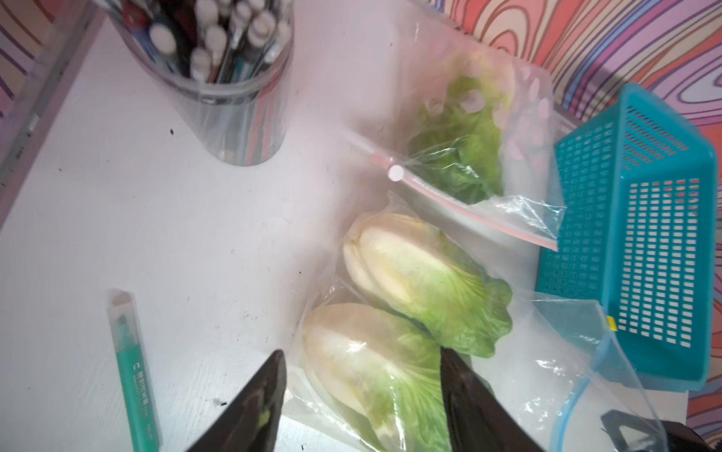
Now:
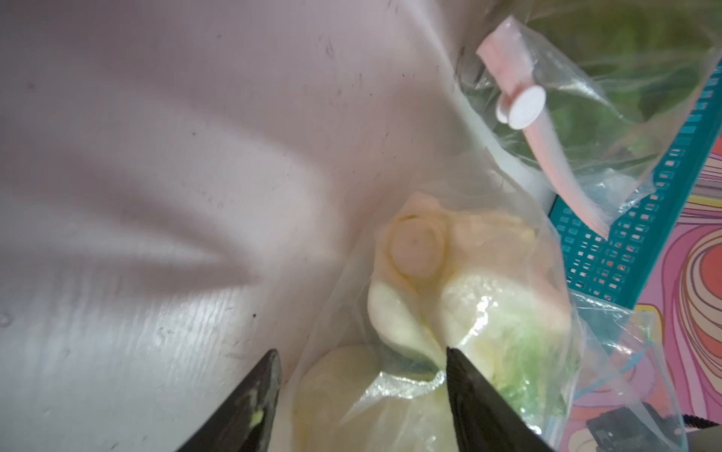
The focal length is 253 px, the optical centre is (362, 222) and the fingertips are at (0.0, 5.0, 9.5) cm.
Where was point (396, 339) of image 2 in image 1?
[363, 286]
